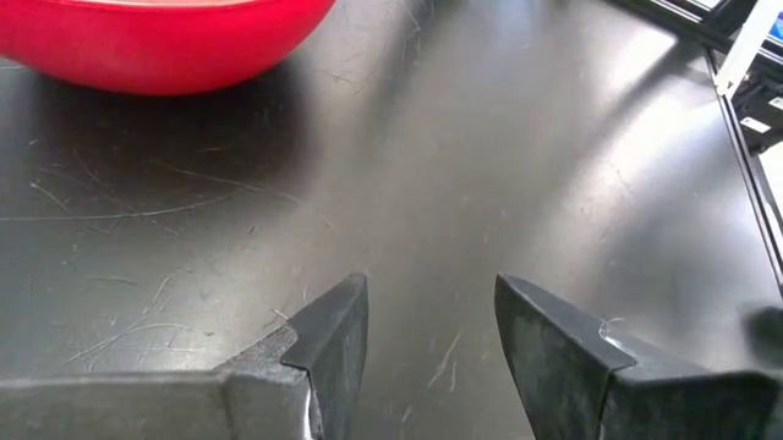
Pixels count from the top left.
| fingers to the red bowl @ column 146, row 49 forward along the gripper's axis | 0.095 meters |
| alignment offset from the gripper axis to the red bowl @ column 146, row 49 | 0.122 meters to the left, then 0.069 meters up |
